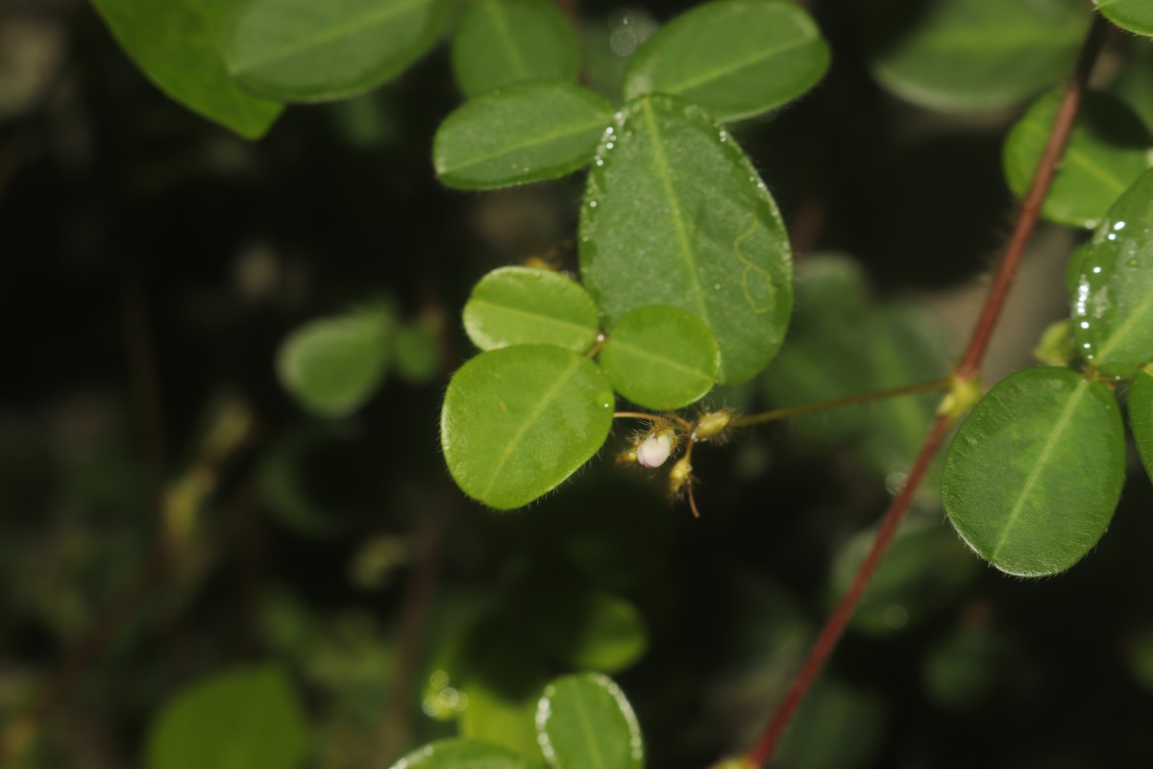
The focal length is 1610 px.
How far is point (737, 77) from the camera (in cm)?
12.0
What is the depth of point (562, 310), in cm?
11.1
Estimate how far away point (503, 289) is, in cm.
11.2
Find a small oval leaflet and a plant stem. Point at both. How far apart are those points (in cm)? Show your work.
Small oval leaflet: at (686, 231), depth: about 10.9 cm
Plant stem: at (840, 403), depth: about 11.9 cm
Difference in the image plane: about 1.7 cm
Depth difference = 11.9 - 10.9 = 1.0 cm
Total distance = sqrt(difference in the image plane^2 + depth difference^2) = sqrt(1.7^2 + 1.0^2) = 2.0 cm
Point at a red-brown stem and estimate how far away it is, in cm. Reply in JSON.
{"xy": [1033, 202], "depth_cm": 11.8}
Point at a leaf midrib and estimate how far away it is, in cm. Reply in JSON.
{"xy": [1040, 464], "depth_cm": 10.4}
